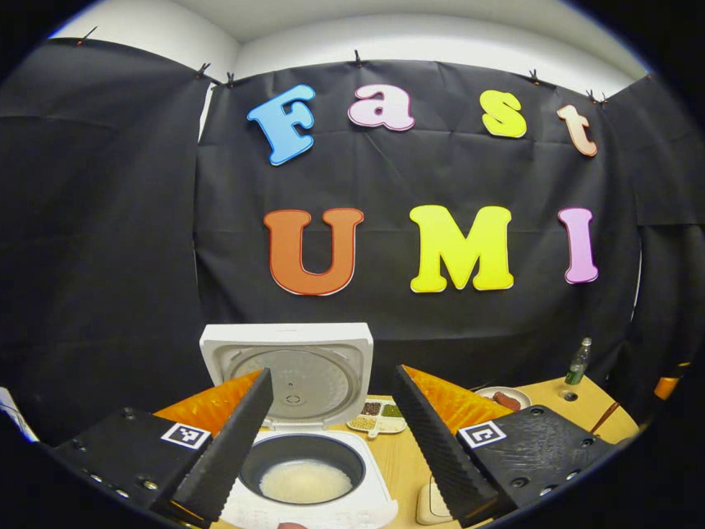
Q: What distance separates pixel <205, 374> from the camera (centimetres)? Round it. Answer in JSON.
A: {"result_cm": 73}
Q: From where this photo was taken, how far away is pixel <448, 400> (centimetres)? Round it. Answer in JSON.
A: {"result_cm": 10}
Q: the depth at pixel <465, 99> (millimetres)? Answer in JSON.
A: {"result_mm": 691}
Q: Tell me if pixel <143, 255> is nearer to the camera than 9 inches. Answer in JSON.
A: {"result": false}
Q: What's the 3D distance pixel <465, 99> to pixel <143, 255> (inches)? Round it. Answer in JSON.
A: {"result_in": 47}
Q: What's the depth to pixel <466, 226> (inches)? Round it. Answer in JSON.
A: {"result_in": 29}
